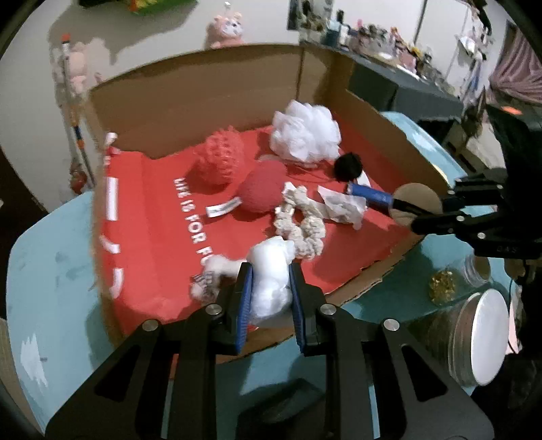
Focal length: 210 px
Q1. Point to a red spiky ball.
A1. (220, 157)

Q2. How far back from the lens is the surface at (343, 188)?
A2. It's about 254 millimetres away.

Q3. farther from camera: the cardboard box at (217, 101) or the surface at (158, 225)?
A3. The farther one is the cardboard box at (217, 101).

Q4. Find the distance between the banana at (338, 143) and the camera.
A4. I can't answer that: there isn't a banana in the photo.

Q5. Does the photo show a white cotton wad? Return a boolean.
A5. true

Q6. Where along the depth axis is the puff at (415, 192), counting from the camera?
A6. I'd say 158 millimetres.

